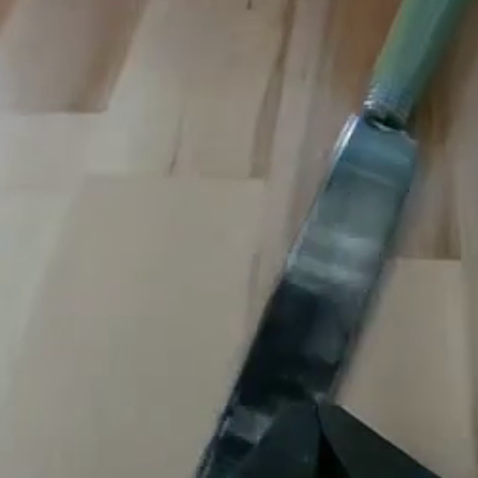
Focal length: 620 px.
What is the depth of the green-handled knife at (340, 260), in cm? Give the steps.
True size ≈ 1.9 cm
Edge pixels: (298, 242), (380, 277)
Apparent size = √((380 − 298)² + (277 − 242)²) = 89 px
Depth = focal length × true size / apparent size = 620 × 1.9 / 89 = 13.2 cm
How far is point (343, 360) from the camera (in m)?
0.12
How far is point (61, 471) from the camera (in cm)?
10.9
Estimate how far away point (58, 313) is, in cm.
12.6
